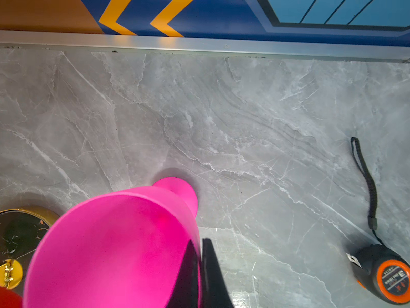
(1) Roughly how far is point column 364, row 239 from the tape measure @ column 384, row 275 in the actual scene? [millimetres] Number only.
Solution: 45
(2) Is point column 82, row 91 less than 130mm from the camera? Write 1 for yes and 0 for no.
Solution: 0
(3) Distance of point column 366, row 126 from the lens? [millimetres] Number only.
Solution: 269
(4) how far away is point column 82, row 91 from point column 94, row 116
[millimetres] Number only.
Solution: 43
